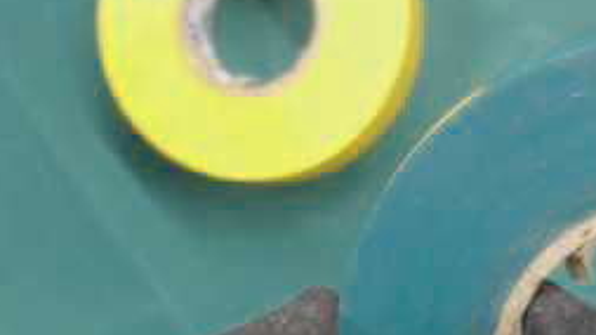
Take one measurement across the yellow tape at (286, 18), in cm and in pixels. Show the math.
Physical span ≈ 7.8 cm
Edge pixels: (97, 18), (420, 18)
Span in the image = 420 - 97 = 323 px
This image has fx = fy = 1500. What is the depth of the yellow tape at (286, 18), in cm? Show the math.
Distance = focal length * physical span / span in the image = 1500 * 7.8 / 323 = 36.2 cm
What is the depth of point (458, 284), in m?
0.15
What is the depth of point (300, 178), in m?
0.36
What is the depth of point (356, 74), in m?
0.34
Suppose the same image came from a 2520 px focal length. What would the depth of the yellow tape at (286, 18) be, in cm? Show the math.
Distance = focal length * physical span / span in the image = 2520 * 7.8 / 323 = 60.9 cm
